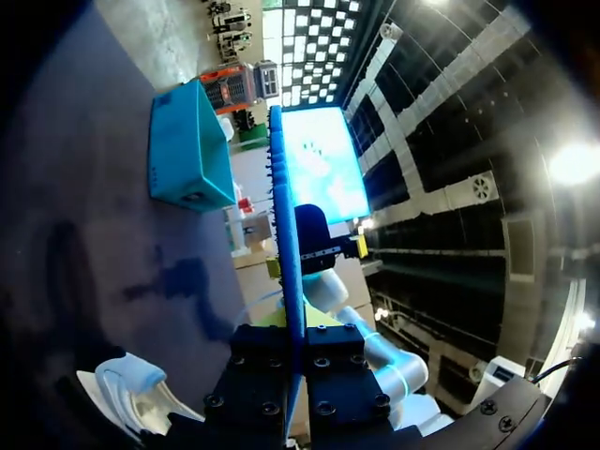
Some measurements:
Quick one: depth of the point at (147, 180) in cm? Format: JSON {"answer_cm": 34.0}
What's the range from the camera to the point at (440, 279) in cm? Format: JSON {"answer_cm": 431.1}
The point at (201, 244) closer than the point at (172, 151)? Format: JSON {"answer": false}
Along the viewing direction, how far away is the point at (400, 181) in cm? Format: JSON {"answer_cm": 525.6}
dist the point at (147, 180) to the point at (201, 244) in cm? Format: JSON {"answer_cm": 32.1}
